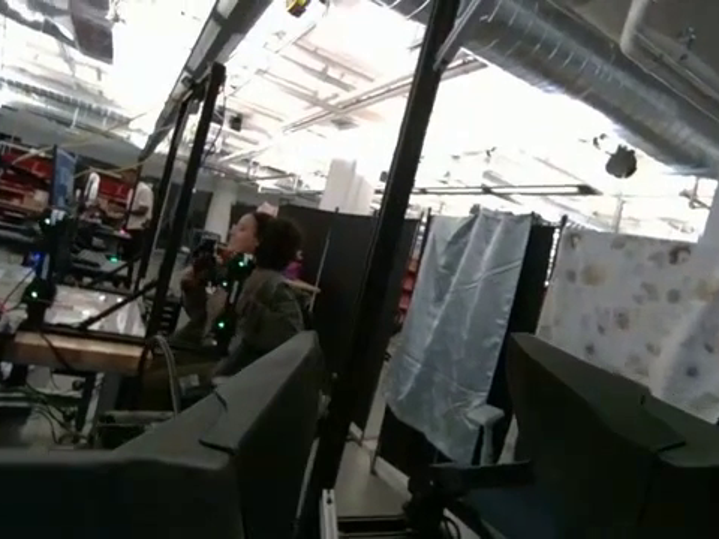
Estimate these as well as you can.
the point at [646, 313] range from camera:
1.97 m
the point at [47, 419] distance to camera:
2.48 m
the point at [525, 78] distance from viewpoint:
2.89 m
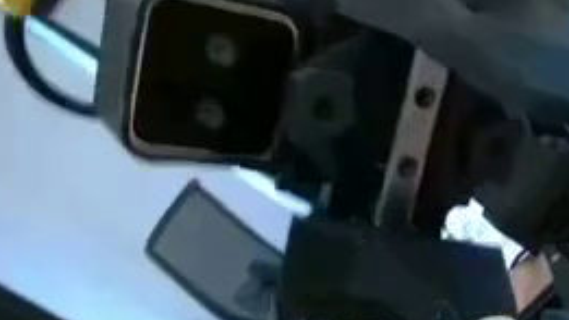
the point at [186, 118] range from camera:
0.21 m
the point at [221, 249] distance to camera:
2.68 m
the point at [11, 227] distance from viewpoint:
3.60 m
